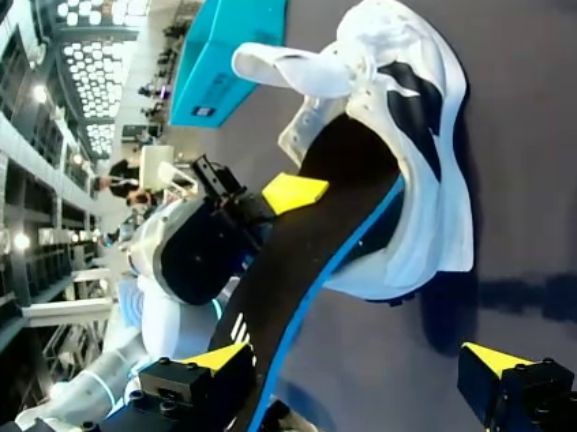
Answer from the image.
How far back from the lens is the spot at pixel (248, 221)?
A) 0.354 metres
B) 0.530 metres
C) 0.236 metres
C
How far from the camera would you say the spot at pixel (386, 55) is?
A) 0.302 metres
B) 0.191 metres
B
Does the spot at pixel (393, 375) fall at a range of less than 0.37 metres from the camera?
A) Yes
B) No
A
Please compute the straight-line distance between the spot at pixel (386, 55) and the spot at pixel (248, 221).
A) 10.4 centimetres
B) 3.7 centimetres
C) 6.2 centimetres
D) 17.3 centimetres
D
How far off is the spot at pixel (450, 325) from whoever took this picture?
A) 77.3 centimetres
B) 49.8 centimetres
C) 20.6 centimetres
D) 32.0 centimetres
C
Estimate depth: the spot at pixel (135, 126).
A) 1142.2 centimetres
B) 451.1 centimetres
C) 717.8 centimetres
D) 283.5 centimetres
C
